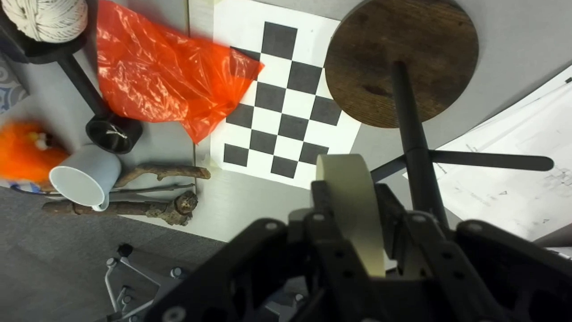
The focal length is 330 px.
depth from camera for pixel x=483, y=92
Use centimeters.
40.0cm

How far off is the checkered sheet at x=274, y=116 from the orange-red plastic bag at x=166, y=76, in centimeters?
15.3cm

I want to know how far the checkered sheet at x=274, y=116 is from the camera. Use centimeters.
46.9cm

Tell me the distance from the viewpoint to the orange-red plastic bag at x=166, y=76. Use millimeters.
429mm

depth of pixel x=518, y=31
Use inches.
13.8in

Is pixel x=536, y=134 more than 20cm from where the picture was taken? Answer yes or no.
yes

